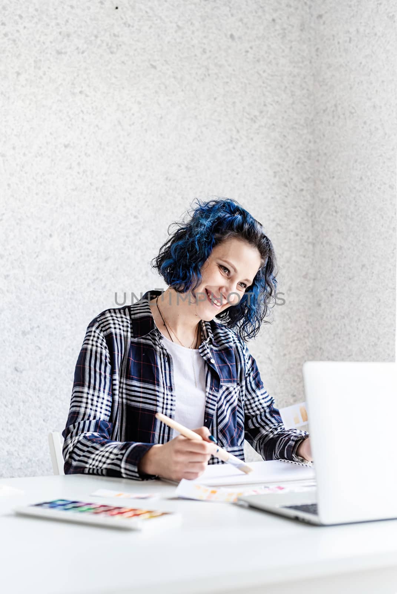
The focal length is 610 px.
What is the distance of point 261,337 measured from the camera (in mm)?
2447

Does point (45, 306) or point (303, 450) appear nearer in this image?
point (303, 450)

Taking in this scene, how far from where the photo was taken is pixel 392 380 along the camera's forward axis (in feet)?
2.84

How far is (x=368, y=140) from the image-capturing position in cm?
221

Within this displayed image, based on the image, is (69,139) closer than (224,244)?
No

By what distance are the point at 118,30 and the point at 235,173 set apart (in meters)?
0.67

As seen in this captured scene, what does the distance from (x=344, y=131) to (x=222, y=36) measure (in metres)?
0.61

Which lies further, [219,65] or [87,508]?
[219,65]

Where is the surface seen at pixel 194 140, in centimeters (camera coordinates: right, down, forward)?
(-2, -60, 234)

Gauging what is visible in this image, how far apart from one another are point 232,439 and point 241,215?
587 millimetres

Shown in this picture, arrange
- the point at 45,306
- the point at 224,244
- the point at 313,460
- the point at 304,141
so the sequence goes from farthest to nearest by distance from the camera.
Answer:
the point at 304,141 > the point at 45,306 > the point at 224,244 > the point at 313,460

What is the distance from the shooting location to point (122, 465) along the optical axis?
1.12m

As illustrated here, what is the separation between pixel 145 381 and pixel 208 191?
109cm

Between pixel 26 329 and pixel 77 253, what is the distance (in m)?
0.31

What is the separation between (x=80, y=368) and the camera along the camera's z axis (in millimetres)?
1370

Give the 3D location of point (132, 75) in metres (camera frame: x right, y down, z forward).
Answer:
(-0.24, -0.80, 2.23)

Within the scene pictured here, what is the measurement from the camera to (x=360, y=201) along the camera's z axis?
226 cm

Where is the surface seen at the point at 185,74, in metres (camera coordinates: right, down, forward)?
(-0.05, -0.84, 2.32)

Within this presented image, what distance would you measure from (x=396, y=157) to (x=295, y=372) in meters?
0.94

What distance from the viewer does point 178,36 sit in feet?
7.59

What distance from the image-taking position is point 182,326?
1.61m

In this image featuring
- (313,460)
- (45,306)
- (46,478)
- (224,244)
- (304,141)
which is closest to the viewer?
(313,460)

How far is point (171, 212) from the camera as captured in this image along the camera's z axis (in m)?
2.29
